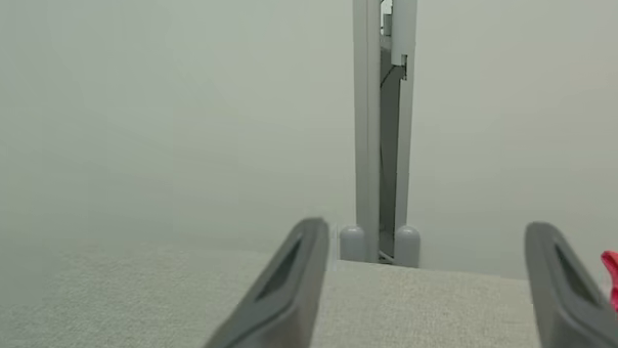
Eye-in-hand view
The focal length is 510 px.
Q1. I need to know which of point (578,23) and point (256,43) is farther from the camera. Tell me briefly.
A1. Checking point (578,23) against point (256,43), the farther from the camera turns out to be point (256,43).

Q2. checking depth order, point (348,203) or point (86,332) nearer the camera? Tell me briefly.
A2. Between point (348,203) and point (86,332), the lens is nearest to point (86,332).

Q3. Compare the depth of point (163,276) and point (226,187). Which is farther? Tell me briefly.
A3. Out of point (163,276) and point (226,187), the one further from the camera is point (226,187).

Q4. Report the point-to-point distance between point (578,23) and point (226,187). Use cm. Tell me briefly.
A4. Measured point to point, point (578,23) and point (226,187) are 56.0 centimeters apart.

